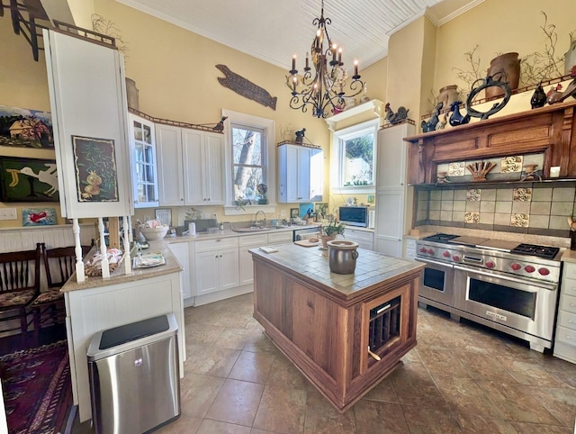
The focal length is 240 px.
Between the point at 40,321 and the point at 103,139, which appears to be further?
the point at 40,321

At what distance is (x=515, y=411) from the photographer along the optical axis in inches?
62.4

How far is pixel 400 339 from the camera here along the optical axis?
1890 mm

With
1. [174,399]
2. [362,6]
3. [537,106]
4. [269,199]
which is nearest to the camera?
[174,399]

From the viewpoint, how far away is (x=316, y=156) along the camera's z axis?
4625mm

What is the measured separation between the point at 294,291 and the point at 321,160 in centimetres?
345

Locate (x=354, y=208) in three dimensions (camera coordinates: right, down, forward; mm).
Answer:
(1185, -153, 4211)

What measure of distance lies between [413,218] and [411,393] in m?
2.17

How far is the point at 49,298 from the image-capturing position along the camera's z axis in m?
2.23

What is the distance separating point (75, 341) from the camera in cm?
148

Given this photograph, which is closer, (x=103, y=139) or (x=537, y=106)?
(x=103, y=139)

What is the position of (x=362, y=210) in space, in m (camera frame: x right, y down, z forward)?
(1.28, -0.12, 4.07)

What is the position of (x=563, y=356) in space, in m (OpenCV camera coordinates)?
(2.41, 1.21, 2.05)

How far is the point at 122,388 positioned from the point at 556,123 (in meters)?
3.97

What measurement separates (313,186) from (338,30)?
2.45 m

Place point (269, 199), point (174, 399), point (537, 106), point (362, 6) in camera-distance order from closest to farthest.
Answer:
point (174, 399)
point (537, 106)
point (362, 6)
point (269, 199)

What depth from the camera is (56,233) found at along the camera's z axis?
8.30 feet

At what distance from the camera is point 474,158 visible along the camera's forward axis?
2775 mm

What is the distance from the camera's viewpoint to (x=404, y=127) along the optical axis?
3162 mm

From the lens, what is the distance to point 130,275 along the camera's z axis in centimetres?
163

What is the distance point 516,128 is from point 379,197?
160cm

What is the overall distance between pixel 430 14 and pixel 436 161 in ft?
6.31

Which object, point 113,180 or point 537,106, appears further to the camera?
point 537,106
